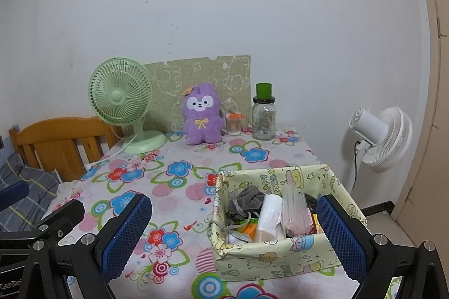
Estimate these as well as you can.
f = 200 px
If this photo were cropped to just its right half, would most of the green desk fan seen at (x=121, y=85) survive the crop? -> no
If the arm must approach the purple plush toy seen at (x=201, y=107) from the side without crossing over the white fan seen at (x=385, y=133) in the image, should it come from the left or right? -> left
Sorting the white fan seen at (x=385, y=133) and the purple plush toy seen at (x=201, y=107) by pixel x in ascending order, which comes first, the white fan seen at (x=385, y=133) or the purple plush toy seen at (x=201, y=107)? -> the purple plush toy
